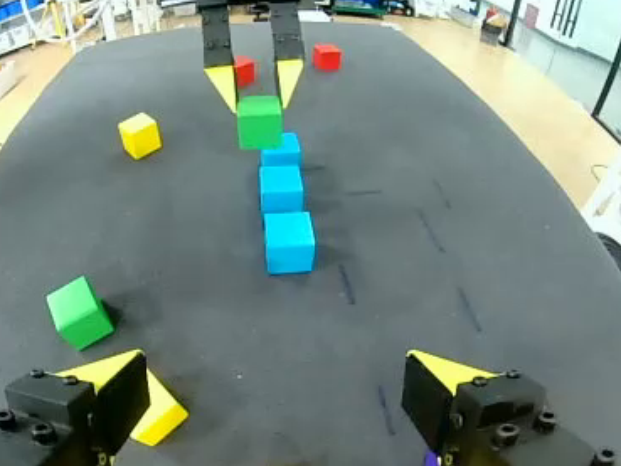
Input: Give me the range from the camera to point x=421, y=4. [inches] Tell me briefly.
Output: The z-distance from the camera to point x=421, y=4 is 147.4 in.
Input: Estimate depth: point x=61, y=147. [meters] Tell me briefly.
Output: Relative to the camera, point x=61, y=147 sits at a depth of 0.323 m.
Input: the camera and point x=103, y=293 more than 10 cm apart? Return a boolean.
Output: true
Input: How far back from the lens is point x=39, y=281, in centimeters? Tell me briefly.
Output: The z-distance from the camera to point x=39, y=281 is 21.1 cm.
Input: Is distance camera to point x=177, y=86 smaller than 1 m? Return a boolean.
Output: true
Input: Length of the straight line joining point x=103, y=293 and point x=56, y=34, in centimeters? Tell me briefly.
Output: Going straight from point x=103, y=293 to point x=56, y=34 covers 443.4 cm.
